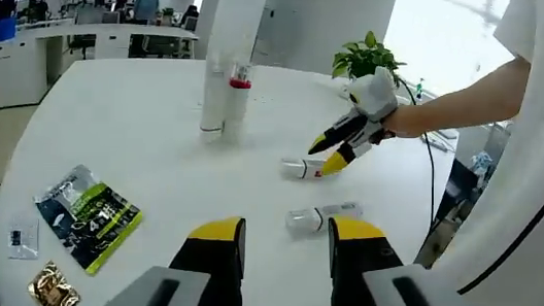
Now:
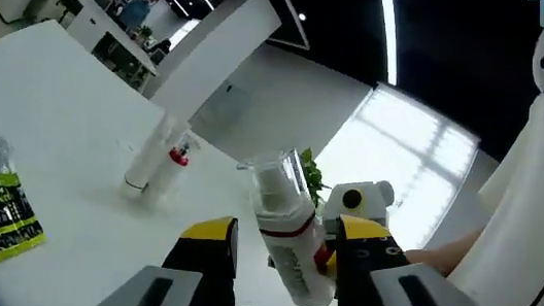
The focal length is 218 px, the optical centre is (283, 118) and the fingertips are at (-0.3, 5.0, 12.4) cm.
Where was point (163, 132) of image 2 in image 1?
[214, 68]
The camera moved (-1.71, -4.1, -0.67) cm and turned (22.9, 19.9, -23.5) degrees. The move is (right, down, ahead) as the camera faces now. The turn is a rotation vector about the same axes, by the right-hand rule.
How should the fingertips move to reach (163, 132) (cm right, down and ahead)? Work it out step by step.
Match in image 1: (214, 68)
Lens distortion: too large to triangulate
Estimated depth ≈ 31.2 cm
Right of the camera ≈ -19.4 cm
Down from the camera ≈ 2.2 cm
Offset = (right, down, depth) − fingertips = (-19.4, 2.2, 31.2) − (-0.3, 5.0, 12.4) = (-19.1, -2.8, 18.8) cm
Would closing now pinch that exact spot? no
